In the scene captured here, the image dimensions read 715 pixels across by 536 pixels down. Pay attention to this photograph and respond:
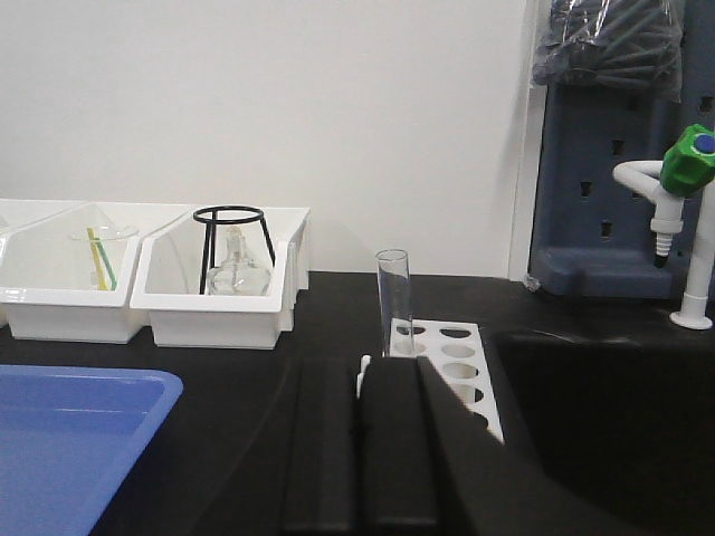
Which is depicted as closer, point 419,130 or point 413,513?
point 413,513

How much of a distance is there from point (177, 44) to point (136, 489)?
600 millimetres

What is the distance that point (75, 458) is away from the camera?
1.371 ft

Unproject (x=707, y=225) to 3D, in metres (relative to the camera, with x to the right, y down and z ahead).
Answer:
(0.397, -0.031, 0.630)

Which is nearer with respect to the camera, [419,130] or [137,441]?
[137,441]

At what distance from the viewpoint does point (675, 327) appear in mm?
656

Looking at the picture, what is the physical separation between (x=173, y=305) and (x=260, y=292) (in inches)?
4.97

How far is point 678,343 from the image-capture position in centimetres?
62.1

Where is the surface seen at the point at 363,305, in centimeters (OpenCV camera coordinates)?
(1.0, 6.9, 71.4)

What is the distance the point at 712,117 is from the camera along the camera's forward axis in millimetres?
720

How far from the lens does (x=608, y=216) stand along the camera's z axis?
0.765 meters

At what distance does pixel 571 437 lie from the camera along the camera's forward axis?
2.129 feet

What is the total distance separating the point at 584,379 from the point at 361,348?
257 mm

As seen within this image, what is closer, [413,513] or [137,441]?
[413,513]

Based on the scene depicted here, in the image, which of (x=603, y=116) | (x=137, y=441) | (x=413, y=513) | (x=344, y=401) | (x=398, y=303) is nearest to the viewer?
(x=413, y=513)

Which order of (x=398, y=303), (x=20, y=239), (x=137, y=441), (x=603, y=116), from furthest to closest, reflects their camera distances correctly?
1. (x=603, y=116)
2. (x=20, y=239)
3. (x=137, y=441)
4. (x=398, y=303)

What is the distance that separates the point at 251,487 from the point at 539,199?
75.3 cm

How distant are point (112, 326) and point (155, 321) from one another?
5.3 centimetres

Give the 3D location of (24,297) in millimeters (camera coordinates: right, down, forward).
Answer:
(-342, 46, 575)

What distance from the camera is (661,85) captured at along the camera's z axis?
0.660m

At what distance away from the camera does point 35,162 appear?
2.731 feet

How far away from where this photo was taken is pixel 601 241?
0.775 meters

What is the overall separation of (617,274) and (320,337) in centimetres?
38.4
